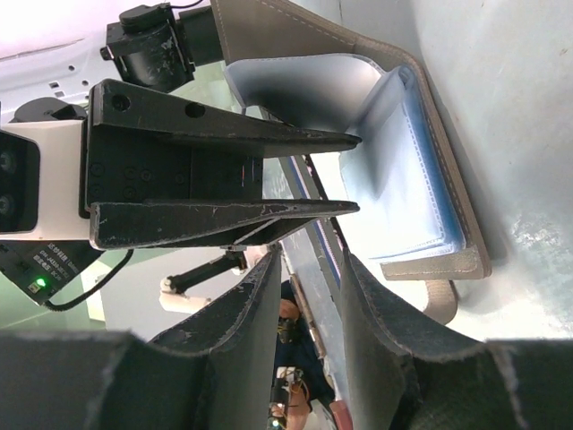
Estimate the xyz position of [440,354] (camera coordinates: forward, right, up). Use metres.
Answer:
(0.059, 0.024, -0.022)

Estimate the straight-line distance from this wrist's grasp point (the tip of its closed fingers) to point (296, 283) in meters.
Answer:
0.618

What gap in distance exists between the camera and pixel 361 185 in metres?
0.201

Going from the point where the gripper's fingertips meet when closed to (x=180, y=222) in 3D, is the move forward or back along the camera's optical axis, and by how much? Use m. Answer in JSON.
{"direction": "forward", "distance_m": 0.034}

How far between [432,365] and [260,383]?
55 millimetres

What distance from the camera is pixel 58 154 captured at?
0.595ft

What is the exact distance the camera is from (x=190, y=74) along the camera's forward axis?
0.484 metres

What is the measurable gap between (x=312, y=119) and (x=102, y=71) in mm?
344

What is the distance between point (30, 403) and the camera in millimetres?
31

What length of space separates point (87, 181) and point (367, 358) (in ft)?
0.502

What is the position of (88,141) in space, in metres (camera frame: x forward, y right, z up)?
(0.176, -0.087, 0.032)

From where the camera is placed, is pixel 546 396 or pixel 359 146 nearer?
pixel 546 396

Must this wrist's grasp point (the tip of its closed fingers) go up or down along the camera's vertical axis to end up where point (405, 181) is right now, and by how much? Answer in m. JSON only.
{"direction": "up", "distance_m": 0.030}

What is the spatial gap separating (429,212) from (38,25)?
2.639 ft

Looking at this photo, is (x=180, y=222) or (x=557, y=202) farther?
(x=180, y=222)

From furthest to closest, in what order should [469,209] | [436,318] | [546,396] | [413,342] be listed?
[436,318]
[469,209]
[413,342]
[546,396]

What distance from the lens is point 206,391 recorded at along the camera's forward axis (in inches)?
1.98

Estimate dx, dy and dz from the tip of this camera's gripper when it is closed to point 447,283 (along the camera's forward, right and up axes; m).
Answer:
(0.010, 0.059, -0.012)

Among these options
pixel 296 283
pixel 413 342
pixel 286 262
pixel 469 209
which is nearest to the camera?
pixel 413 342

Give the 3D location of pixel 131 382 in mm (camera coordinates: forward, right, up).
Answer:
(34, -13, -15)

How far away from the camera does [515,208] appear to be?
0.109m

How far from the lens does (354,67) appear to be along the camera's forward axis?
0.154m

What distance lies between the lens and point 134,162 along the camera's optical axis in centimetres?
18.9

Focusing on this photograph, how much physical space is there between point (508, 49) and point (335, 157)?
7.00 inches

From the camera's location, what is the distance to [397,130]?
0.147 m

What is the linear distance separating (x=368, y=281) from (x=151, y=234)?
111 mm
